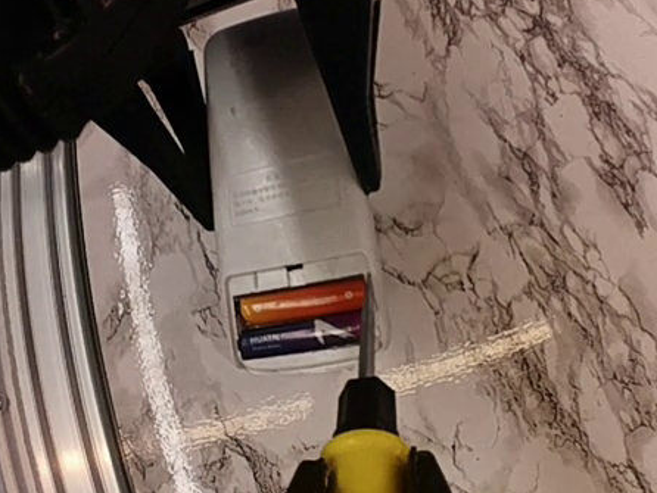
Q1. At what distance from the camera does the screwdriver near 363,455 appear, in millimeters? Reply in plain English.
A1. The estimated depth of the screwdriver near 363,455 from the camera is 90 mm.

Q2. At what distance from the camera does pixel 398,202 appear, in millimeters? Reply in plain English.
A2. The estimated depth of pixel 398,202 from the camera is 329 mm.

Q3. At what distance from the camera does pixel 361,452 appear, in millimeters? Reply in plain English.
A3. The estimated depth of pixel 361,452 from the camera is 91 mm.

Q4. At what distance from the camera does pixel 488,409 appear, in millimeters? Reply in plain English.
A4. The estimated depth of pixel 488,409 from the camera is 292 mm.

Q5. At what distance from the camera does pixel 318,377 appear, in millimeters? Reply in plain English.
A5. The estimated depth of pixel 318,377 from the camera is 297 mm.

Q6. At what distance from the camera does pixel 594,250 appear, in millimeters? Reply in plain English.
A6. The estimated depth of pixel 594,250 from the camera is 321 mm.

